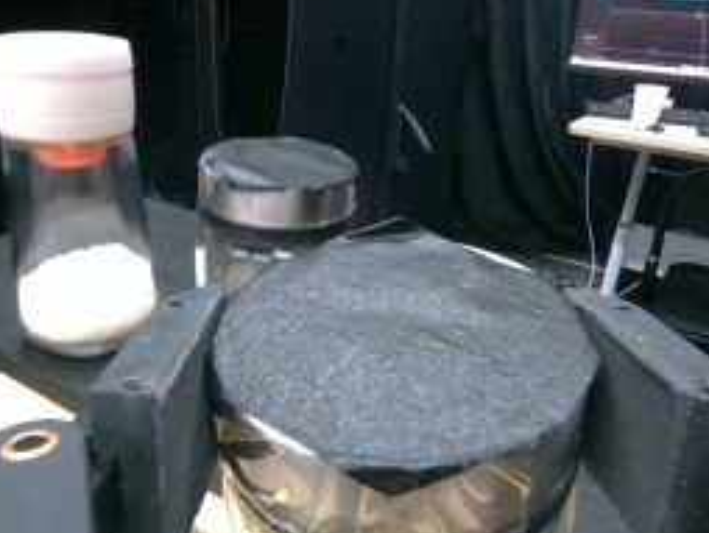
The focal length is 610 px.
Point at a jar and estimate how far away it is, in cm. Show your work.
Pixel: (60, 85)
Endpoints: (7, 199), (140, 185)
Apparent size = √((140 - 7)² + (199 - 185)²) = 134 px
Physical size ≈ 5.4 cm
Distance from the camera = focal length · physical size / apparent size = 610 · 5.4 / 134 = 24.6 cm
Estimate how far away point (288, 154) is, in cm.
21.3
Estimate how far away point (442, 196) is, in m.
2.255
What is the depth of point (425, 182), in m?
2.064
